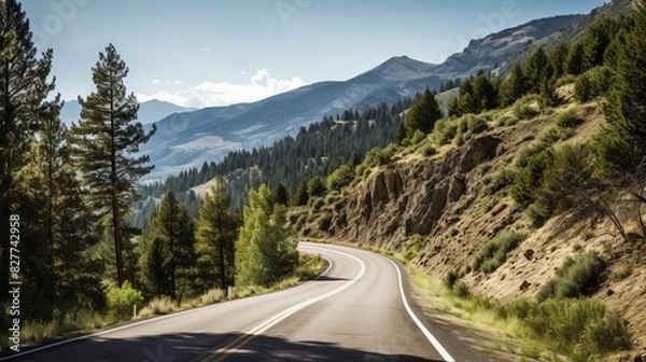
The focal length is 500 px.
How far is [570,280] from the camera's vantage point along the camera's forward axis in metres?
14.0

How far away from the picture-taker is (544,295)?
14.7 meters

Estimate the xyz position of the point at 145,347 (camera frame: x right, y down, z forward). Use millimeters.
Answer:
(-3322, 3120, 9375)

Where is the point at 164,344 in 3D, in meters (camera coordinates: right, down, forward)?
(-3.08, 3.16, 9.70)

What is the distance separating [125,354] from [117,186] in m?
24.1

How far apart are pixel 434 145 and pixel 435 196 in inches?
409

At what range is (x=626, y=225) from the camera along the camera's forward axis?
1536 centimetres

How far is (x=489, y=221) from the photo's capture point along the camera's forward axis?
1205 inches

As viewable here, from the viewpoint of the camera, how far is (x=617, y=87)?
699 inches

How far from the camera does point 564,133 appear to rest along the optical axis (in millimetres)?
29859

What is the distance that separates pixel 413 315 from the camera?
615 inches

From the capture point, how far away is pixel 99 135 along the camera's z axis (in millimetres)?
30766

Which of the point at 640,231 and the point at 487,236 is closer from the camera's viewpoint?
the point at 640,231

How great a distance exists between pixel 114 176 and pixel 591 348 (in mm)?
27888

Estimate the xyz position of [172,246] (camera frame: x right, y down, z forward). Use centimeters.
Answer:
(-1522, 660, 5066)

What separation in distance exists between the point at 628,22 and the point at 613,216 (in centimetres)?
2895

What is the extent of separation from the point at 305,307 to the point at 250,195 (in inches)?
1649

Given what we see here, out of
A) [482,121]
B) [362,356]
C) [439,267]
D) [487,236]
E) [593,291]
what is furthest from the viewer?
[482,121]

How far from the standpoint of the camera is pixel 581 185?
62.7 feet

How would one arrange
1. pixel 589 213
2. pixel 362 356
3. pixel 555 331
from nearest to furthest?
pixel 362 356 < pixel 555 331 < pixel 589 213

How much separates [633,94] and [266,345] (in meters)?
14.2

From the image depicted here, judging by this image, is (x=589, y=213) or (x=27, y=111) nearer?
(x=589, y=213)

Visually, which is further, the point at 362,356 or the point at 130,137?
the point at 130,137
